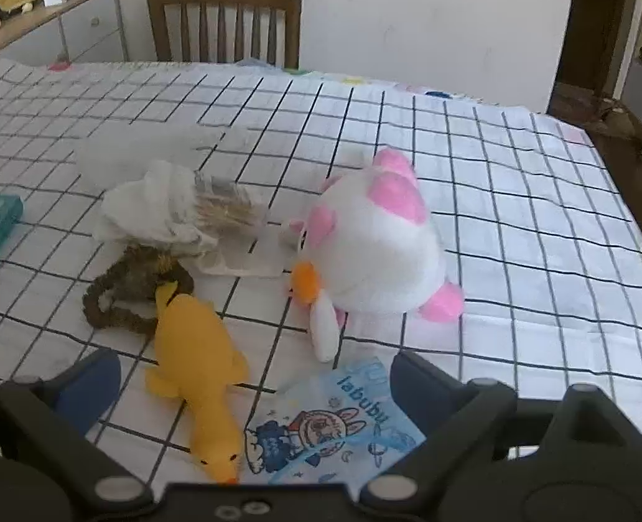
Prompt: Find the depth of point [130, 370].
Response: ~255 millimetres

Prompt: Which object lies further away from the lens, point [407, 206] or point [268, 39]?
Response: point [268, 39]

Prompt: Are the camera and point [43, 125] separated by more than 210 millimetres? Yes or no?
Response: yes

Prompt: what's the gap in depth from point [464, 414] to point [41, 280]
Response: ~217 millimetres

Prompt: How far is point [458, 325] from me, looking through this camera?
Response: ~296 millimetres

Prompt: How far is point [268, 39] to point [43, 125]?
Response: ~758 millimetres

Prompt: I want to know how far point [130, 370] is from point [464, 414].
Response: ~226 millimetres

